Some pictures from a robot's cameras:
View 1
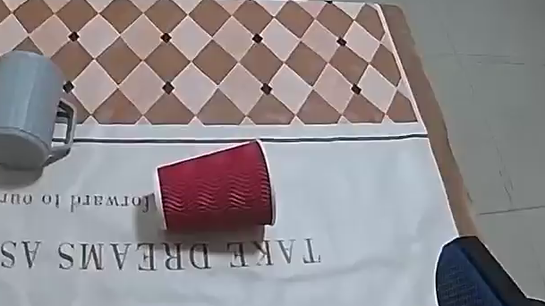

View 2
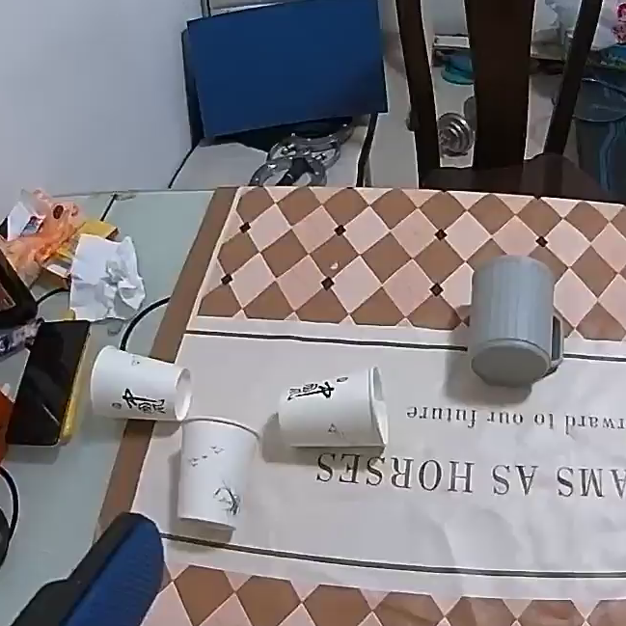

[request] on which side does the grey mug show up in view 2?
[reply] right
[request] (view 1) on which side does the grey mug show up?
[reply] left
